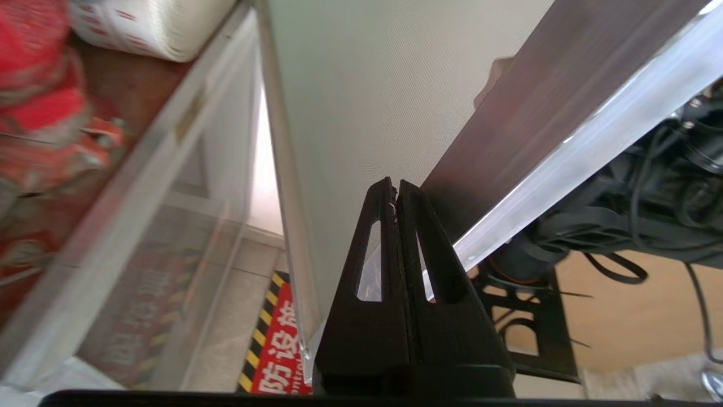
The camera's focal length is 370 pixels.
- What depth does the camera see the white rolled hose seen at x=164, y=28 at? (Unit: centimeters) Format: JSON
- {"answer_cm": 43}
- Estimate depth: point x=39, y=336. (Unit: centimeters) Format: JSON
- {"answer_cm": 30}
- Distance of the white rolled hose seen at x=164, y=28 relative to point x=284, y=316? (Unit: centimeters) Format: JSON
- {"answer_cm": 106}
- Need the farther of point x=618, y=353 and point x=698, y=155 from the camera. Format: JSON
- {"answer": "point x=618, y=353"}
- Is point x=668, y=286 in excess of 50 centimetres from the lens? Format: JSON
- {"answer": true}
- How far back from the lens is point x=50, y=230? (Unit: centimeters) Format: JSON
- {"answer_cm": 34}
